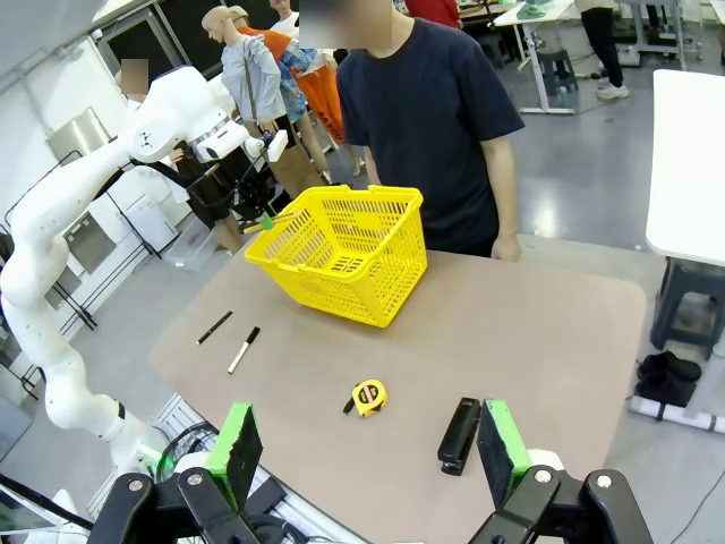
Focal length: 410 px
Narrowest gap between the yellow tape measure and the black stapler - 5.5 inches
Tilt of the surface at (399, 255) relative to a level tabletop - 82°
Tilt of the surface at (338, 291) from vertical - 8°
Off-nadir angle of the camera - 53°
